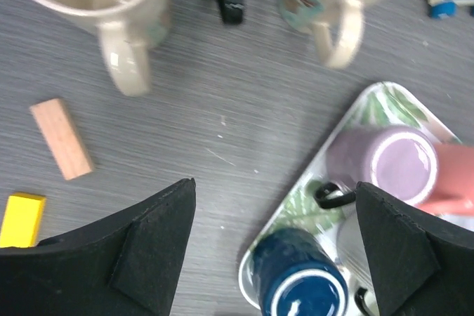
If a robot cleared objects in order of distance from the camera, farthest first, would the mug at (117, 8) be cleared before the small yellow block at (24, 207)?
no

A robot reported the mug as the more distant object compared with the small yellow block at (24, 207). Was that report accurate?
no

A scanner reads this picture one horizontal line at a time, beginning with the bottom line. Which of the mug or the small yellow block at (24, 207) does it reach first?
the small yellow block

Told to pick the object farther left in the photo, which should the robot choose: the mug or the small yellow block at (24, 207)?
the small yellow block

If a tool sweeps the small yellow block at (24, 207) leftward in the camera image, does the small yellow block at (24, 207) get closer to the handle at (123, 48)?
no

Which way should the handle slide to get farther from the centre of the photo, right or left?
left

